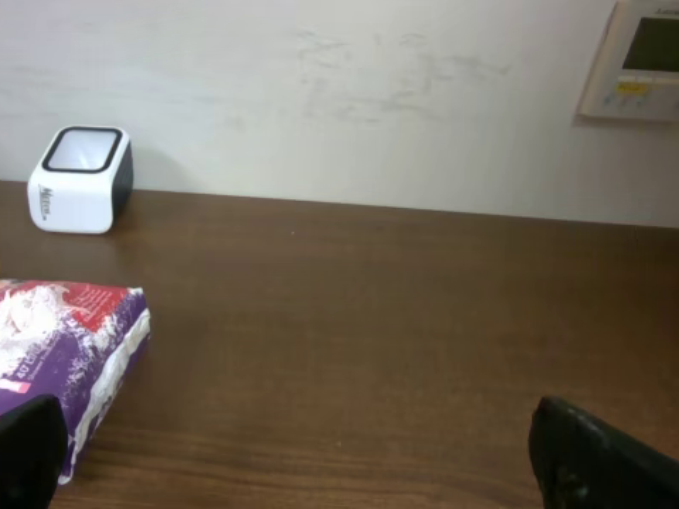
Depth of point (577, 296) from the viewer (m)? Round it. 0.49 m
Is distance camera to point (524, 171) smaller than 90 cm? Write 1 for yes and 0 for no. 1
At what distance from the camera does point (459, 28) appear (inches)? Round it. 21 in
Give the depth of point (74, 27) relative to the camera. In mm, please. 506 mm
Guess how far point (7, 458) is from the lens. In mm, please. 72 mm
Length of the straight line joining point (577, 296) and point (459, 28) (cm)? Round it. 32 cm
